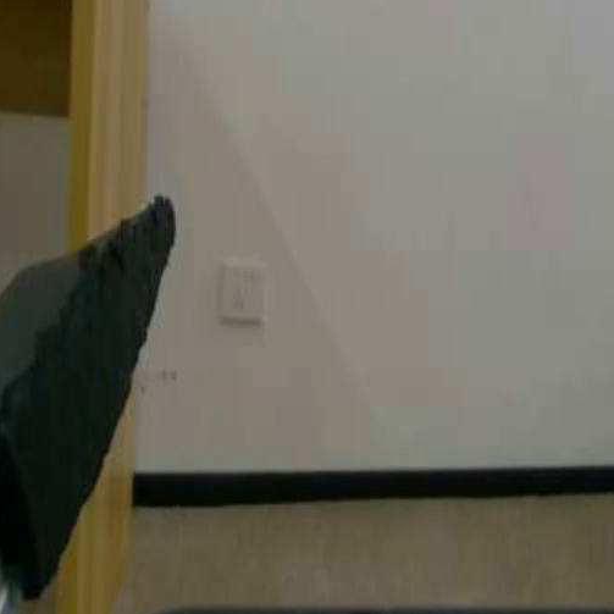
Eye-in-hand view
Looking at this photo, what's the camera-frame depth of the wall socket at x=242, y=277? 1.172 m
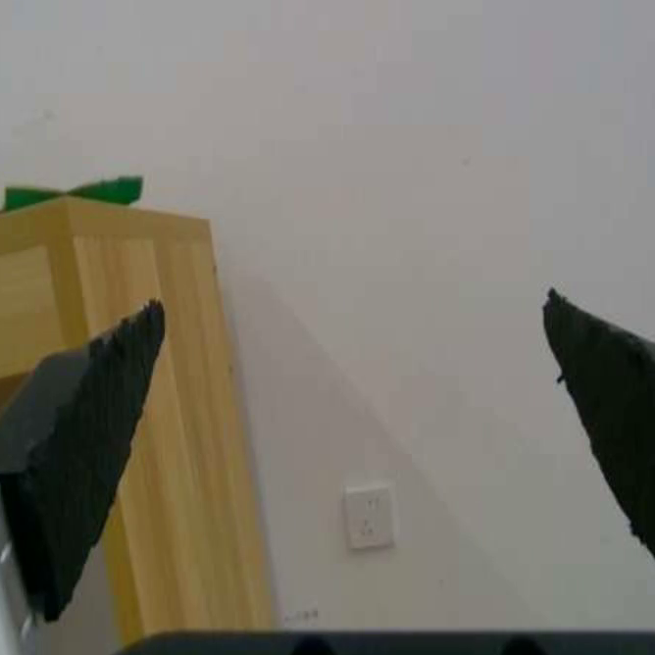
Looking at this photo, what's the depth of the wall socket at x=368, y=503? 0.861 m
